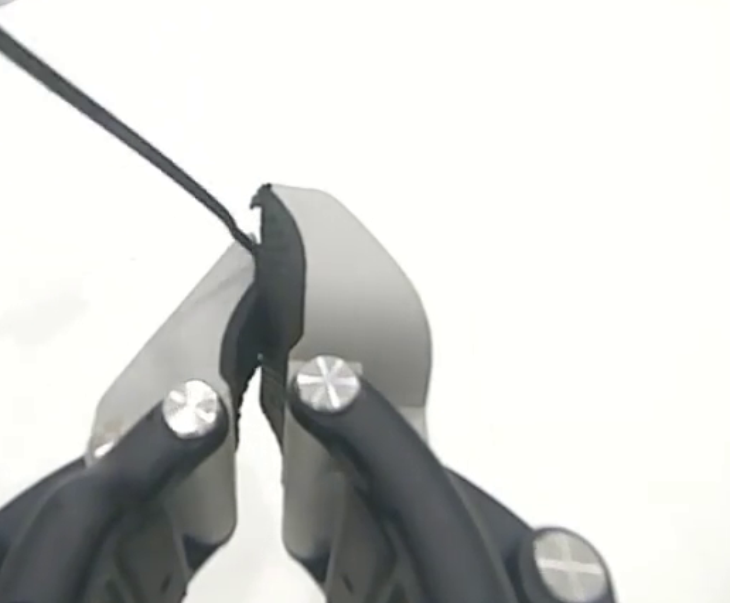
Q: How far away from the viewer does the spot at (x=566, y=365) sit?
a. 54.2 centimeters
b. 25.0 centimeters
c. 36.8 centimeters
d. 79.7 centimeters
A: b. 25.0 centimeters
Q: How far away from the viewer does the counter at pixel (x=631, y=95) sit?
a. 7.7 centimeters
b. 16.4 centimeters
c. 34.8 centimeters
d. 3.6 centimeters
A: c. 34.8 centimeters
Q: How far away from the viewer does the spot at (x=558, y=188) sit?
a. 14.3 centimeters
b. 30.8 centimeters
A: b. 30.8 centimeters
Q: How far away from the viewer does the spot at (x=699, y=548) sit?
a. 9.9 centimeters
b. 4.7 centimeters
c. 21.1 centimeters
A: c. 21.1 centimeters
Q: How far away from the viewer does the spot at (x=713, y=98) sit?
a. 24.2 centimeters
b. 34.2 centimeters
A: b. 34.2 centimeters
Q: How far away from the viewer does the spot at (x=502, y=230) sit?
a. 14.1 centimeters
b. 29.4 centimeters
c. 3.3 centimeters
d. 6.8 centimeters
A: b. 29.4 centimeters
